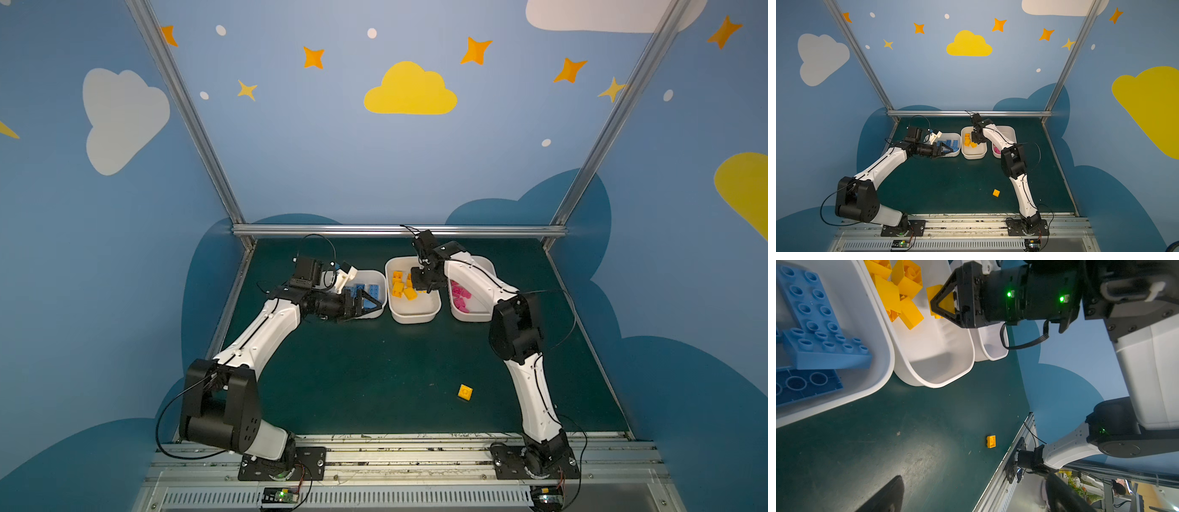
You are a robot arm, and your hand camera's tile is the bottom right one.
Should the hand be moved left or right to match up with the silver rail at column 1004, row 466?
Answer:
right
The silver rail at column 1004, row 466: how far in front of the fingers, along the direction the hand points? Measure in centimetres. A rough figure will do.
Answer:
27 cm
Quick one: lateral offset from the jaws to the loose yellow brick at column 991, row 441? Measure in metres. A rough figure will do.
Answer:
right: 0.05 m
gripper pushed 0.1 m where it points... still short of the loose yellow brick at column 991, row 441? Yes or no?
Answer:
yes
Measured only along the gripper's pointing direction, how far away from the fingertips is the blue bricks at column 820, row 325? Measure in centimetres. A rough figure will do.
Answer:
11 cm
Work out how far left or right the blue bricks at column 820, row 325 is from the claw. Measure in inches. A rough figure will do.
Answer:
left: 7 in
